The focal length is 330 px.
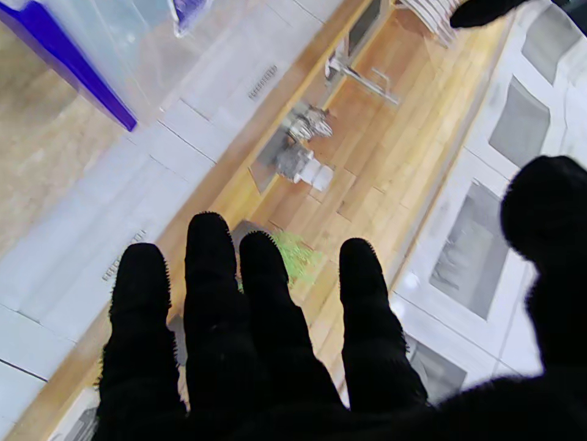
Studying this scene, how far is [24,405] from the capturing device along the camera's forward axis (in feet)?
1.279

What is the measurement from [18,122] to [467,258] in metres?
0.687

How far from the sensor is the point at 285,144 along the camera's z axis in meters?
0.558

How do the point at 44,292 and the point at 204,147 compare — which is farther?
the point at 204,147

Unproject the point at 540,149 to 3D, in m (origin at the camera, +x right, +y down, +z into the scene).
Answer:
(0.563, -0.161, 0.756)

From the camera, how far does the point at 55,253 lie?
16.65 inches

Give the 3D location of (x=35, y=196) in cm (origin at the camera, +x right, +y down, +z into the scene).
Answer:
(-27.4, -2.6, 35.2)

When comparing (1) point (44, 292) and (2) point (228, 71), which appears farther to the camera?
(2) point (228, 71)

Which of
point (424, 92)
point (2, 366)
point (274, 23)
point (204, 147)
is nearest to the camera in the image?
point (2, 366)

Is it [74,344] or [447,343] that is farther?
[447,343]

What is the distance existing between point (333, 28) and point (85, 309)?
64.2cm

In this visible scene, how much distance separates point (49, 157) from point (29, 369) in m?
0.265

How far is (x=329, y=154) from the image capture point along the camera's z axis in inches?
23.03

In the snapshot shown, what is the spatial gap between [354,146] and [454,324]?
0.368 meters

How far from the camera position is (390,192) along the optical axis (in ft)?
1.988

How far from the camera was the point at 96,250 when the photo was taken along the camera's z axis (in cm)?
44.5

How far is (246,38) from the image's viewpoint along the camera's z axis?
575 millimetres

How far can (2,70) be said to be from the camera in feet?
0.672

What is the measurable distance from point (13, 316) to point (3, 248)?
8.7 cm

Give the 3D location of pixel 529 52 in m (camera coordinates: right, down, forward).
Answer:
(0.580, -0.411, 0.813)

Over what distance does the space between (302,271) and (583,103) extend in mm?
900

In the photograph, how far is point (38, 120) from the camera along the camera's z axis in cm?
26.9

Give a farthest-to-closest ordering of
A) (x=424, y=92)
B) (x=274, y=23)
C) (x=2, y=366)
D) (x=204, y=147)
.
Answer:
(x=424, y=92)
(x=274, y=23)
(x=204, y=147)
(x=2, y=366)
